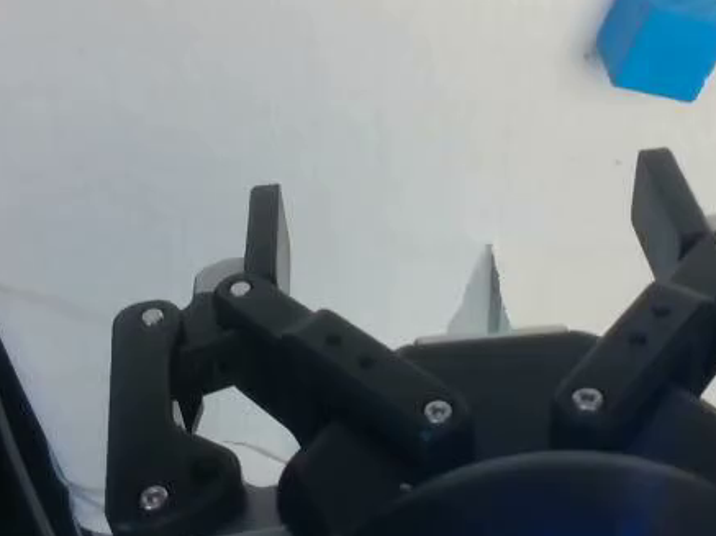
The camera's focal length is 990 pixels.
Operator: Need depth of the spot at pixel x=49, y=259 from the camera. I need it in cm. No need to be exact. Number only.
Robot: 71
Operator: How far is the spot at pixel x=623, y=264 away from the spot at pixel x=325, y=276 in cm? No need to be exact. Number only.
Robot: 21
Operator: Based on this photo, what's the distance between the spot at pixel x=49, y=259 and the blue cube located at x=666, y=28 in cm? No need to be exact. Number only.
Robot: 43
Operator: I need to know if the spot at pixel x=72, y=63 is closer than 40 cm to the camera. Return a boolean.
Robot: false
